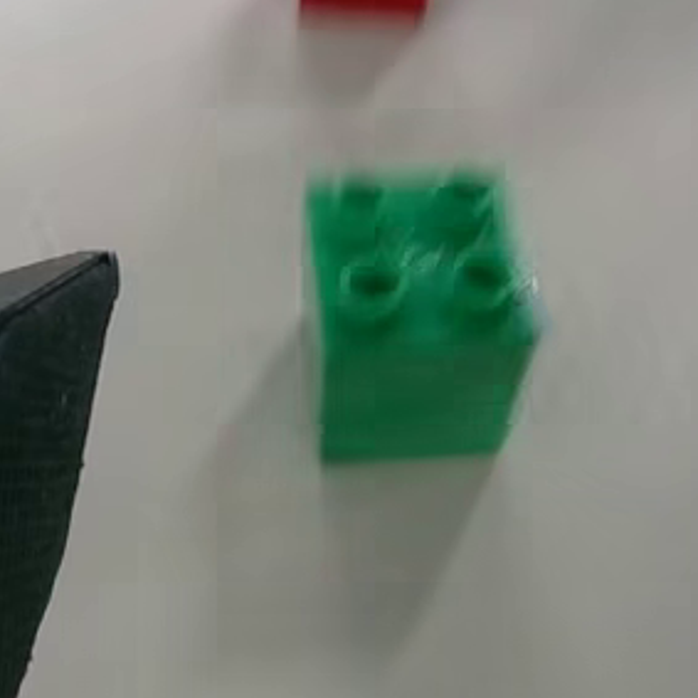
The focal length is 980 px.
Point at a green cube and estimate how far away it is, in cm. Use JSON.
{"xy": [420, 289], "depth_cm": 16.0}
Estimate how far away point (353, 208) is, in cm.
17.0
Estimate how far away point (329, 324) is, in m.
0.156
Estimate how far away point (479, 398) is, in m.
0.166
